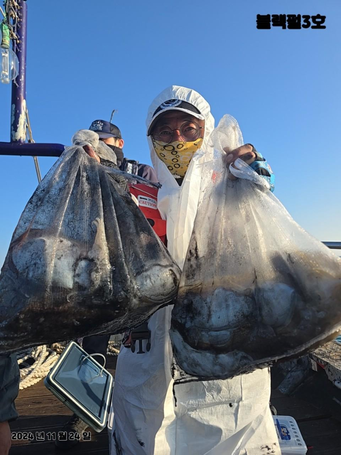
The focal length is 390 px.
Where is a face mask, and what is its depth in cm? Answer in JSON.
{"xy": [177, 154], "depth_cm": 121.4}
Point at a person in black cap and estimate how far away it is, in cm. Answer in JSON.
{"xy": [103, 340], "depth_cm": 193.4}
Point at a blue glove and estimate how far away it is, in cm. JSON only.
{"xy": [263, 169], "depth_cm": 93.2}
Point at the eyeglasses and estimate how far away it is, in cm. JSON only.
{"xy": [184, 131], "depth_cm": 120.5}
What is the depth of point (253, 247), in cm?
87.0
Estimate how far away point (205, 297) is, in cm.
86.4
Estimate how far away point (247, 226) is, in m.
0.901
